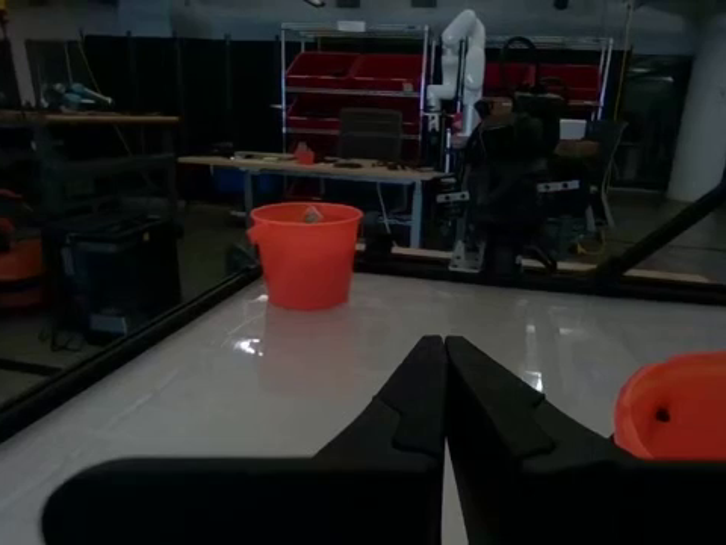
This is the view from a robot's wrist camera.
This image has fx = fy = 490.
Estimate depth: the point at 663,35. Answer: 3.60 m.
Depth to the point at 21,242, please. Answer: 2.47 m.
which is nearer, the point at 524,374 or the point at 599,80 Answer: The point at 524,374.
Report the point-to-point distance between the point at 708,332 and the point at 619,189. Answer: 3.98 m.
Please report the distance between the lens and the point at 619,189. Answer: 4.04 m.
